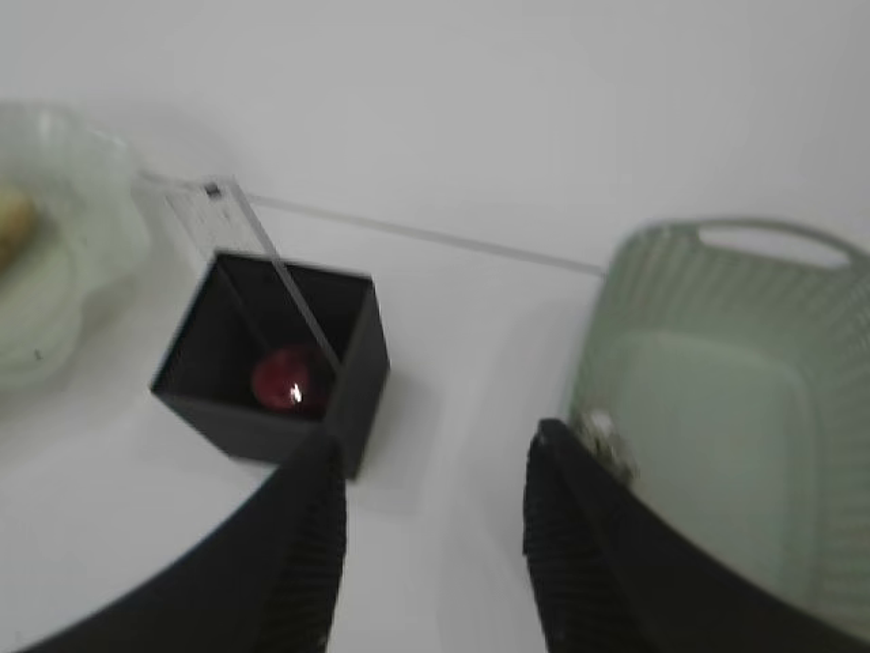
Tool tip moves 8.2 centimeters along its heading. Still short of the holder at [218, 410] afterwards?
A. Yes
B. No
A
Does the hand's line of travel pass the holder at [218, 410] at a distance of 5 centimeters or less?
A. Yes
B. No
B
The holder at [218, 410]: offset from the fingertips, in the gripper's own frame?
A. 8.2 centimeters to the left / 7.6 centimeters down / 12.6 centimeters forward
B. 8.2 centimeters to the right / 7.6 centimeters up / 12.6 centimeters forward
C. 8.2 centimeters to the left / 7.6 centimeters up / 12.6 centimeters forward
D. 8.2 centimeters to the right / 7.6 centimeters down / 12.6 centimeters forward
A
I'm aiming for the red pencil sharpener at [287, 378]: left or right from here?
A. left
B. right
A
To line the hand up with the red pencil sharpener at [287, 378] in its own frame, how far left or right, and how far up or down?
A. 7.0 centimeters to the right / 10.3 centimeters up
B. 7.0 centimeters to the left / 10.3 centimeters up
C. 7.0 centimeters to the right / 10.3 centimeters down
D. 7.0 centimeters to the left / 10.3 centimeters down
D
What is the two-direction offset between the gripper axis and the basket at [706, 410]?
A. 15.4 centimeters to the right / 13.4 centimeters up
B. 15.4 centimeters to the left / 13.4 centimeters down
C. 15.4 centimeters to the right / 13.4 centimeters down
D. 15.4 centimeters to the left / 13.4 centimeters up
C
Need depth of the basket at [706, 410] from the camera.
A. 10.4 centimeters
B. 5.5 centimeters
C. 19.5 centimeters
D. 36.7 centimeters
D
